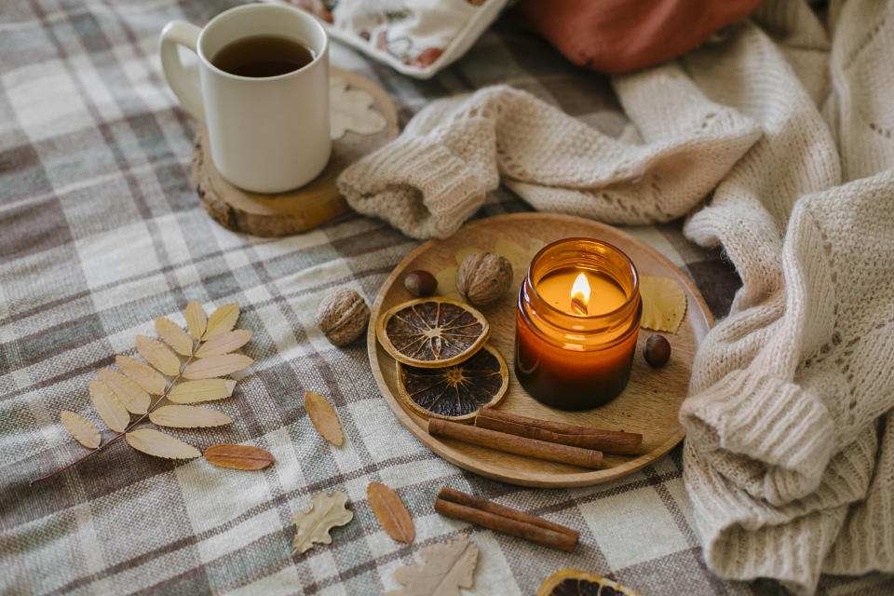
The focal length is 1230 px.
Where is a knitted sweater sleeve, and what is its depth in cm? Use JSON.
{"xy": [550, 157], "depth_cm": 77.7}
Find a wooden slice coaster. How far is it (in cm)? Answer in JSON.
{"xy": [301, 198], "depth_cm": 76.4}
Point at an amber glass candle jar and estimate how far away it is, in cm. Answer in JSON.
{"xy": [576, 323], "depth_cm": 62.9}
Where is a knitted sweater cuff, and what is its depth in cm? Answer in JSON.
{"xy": [762, 434], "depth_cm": 60.9}
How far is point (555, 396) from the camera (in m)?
0.664
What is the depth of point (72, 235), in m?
0.760
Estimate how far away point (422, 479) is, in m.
0.650
